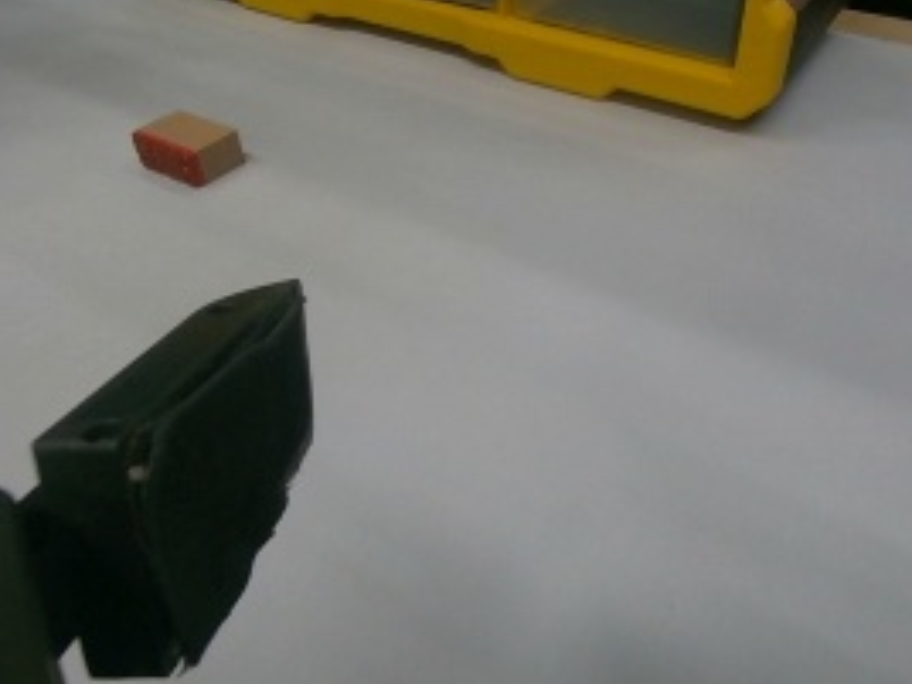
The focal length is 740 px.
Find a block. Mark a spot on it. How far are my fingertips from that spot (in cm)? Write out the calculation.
Where the fingertips would meet: pixel (605, 325), depth ≈ 11.2 cm
Block: pixel (188, 144), depth ≈ 28.5 cm
Ahead = object depth - fingertip depth = 28.5 - 11.2 = 17.3 cm
Right of the fingertips ≈ -14.7 cm
Down from the fingertips ≈ -6.0 cm
Distance = sqrt(ahead^2 + right^2 + down^2) = sqrt(17.3^2 + (-14.7)^2 + (-6.0)^2) = 23.5 cm
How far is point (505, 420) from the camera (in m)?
0.199
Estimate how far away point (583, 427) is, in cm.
19.7
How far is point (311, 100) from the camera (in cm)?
34.9
